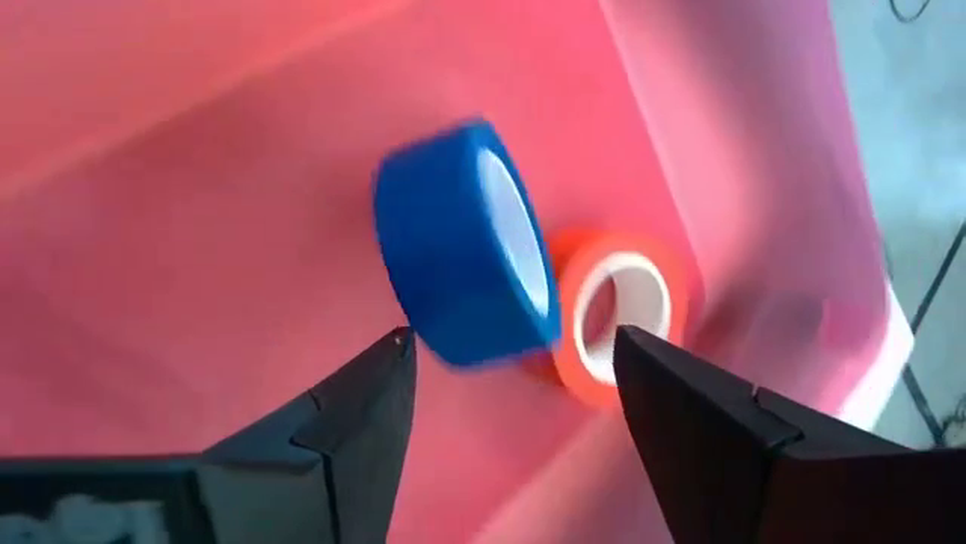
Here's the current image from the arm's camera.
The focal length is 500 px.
Operator: If the jaws kept going straight ahead, would they pass within 2 cm of the orange-red roll located at (612,310)?
A: Yes B: No
Robot: B
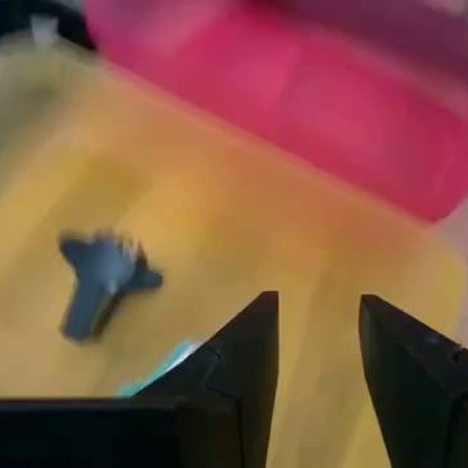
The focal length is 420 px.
Operator: If the jaws kept going straight ahead, would they pass within 4 cm of the dark staple remover located at (102,281)?
A: No B: Yes
Robot: A
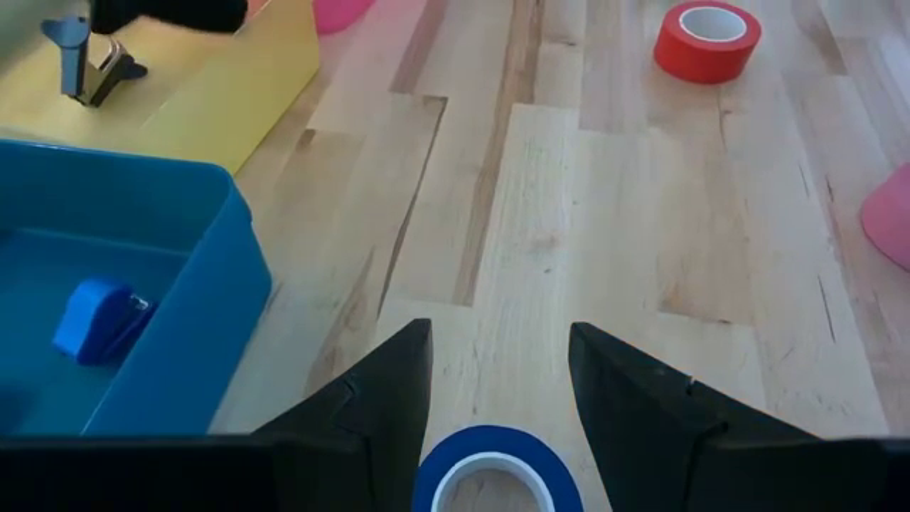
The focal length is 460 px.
Operator: If the jaws kept going straight ahead, would they pass within 5 cm of the blue tape roll located at (495,477)?
A: No B: Yes
Robot: A
